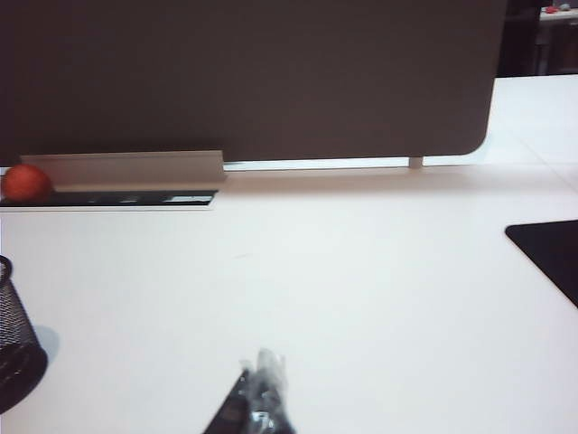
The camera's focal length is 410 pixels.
depth of the basket at x=14, y=348 = 33 centimeters
the black mat at x=551, y=258 distance from lens = 43 centimeters
the surface at x=342, y=265 distance to camera = 45 centimeters
the surface at x=179, y=371 camera distance = 34 centimeters
sensor-to-surface at x=526, y=43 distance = 288 centimeters
the surface at x=247, y=32 depth value = 61 centimeters
viewer distance to the surface at x=495, y=316 = 37 centimeters
